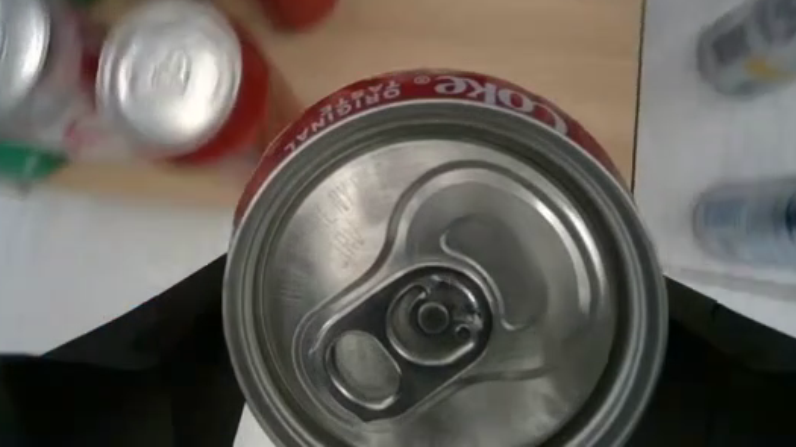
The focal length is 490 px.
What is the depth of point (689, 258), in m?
0.306
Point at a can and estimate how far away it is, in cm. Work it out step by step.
Pixel: (448, 305)
Edges: (228, 257), (655, 257)
Size in the image = 655 - 228 = 427 px
True size: about 6.1 cm
Distance = focal length * true size / size in the image = 490 * 6.1 / 427 = 7.0 cm
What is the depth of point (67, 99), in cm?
19.3
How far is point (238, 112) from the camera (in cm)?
17.7
